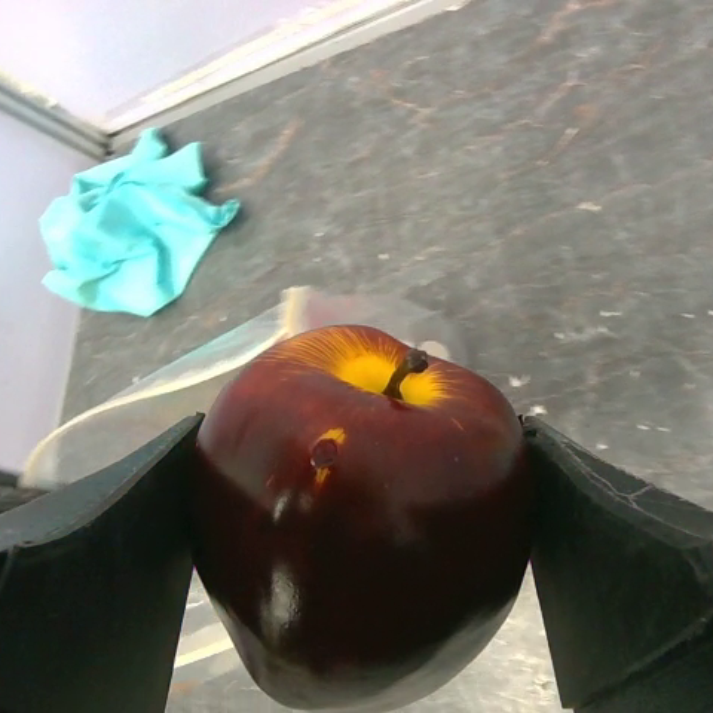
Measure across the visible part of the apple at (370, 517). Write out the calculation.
Real size ~ 6.5 cm
Opposite edges: (194, 512), (531, 522)
Size in pixels = sqrt((531 - 194)**2 + (522 - 512)**2) = 337 px
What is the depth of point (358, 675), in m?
0.10
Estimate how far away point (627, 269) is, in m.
0.36
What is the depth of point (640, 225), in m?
0.37
